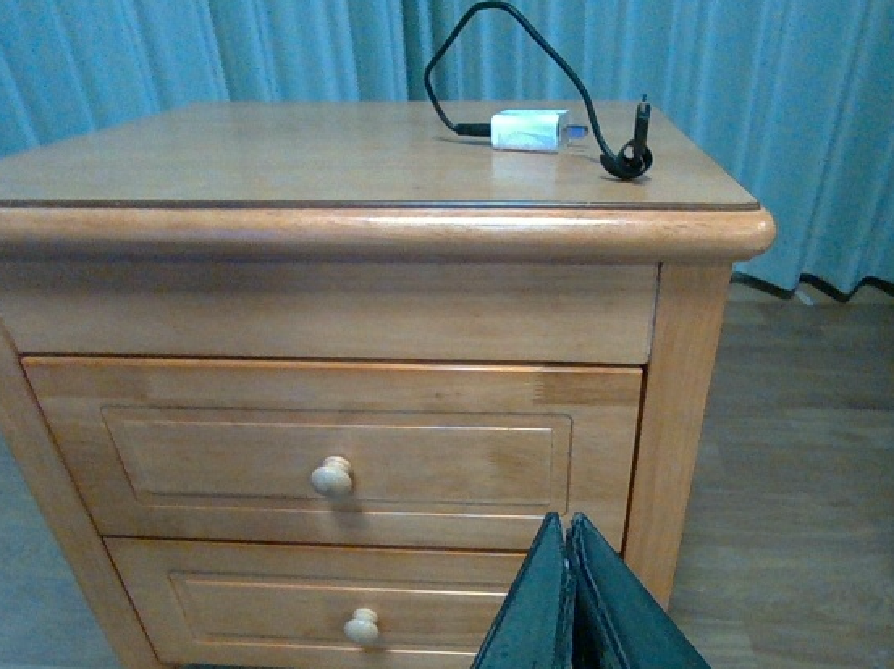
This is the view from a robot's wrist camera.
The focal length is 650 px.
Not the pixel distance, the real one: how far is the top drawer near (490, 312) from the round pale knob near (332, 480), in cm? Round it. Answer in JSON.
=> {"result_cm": 14}
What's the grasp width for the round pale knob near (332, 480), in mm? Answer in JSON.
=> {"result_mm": 24}
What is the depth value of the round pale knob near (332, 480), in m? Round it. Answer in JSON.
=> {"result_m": 0.39}
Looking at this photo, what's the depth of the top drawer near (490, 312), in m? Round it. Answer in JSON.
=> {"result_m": 0.35}
